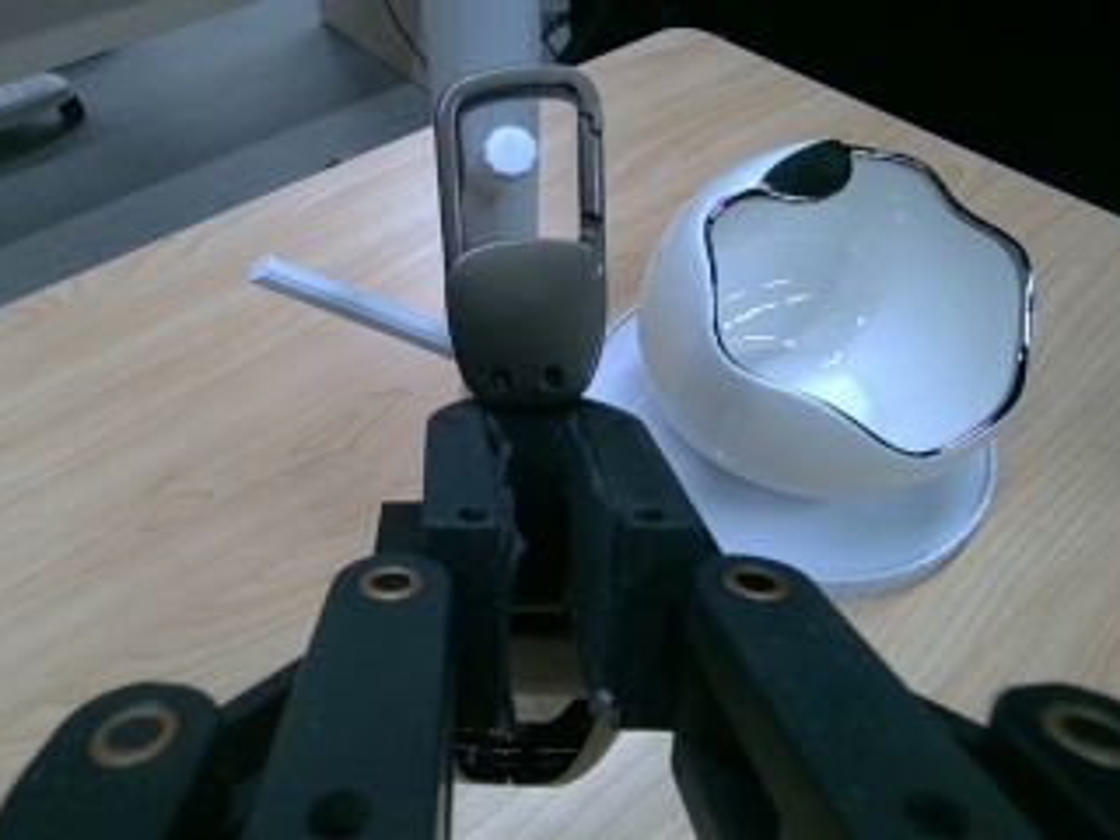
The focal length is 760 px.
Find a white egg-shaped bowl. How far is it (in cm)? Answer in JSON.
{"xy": [845, 316], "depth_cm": 32.2}
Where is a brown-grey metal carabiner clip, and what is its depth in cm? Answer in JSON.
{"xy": [519, 264], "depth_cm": 11.0}
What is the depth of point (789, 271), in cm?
31.9
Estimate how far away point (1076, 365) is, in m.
0.350
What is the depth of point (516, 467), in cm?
10.8
